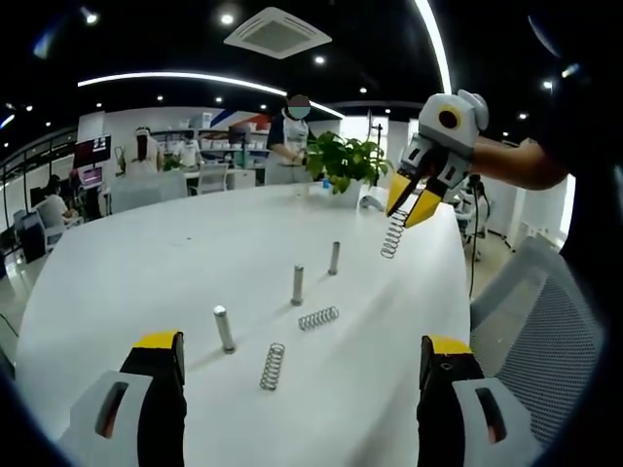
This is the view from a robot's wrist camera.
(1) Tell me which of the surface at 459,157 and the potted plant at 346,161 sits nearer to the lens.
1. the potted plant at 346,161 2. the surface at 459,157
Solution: 2. the surface at 459,157
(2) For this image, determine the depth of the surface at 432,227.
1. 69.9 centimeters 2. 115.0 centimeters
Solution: 1. 69.9 centimeters
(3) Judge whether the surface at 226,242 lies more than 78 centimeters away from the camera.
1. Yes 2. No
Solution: 2. No
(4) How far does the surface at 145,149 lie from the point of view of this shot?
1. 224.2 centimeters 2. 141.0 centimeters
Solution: 2. 141.0 centimeters
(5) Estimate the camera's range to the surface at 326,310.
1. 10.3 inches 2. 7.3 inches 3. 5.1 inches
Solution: 1. 10.3 inches
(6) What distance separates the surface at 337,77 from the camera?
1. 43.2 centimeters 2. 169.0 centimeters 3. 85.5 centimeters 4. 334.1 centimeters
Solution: 4. 334.1 centimeters
